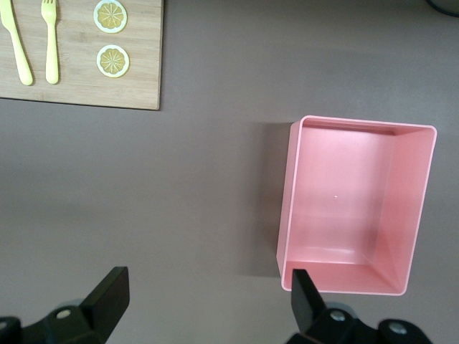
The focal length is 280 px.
**Question:** At what distance from the camera does the bin located at [287, 208] appear in inches?
**Answer:** 21.0 inches

**Question:** To center the gripper on the bin located at [287, 208], go left or right?
**Answer:** Right

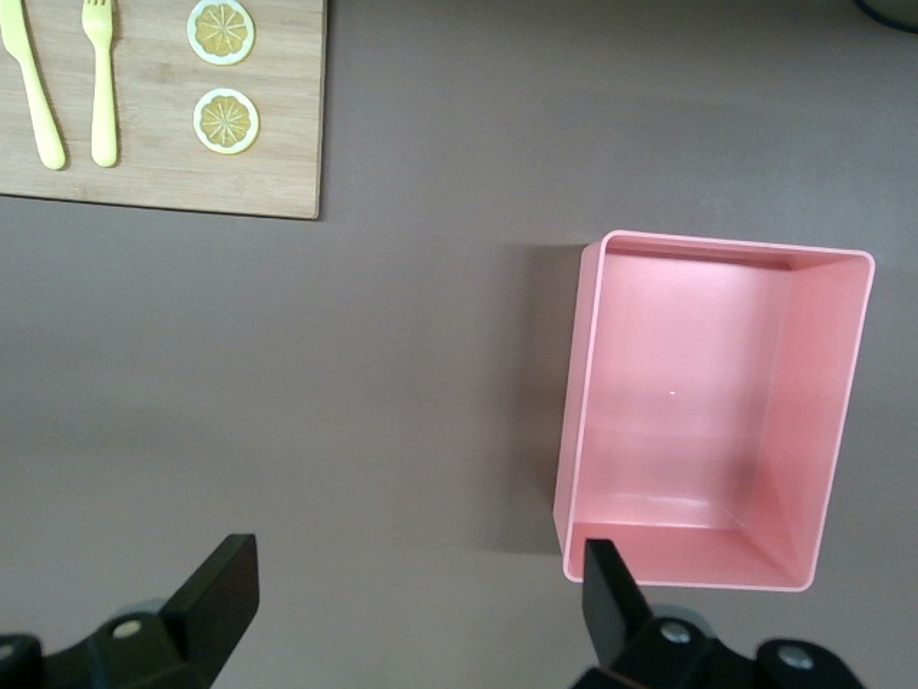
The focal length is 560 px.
**Question:** At what distance from the camera does the pink bin located at [580, 404] appear in inches?
**Answer:** 19.9 inches

**Question:** To center the gripper on the pink bin located at [580, 404], go left or right?
**Answer:** Right

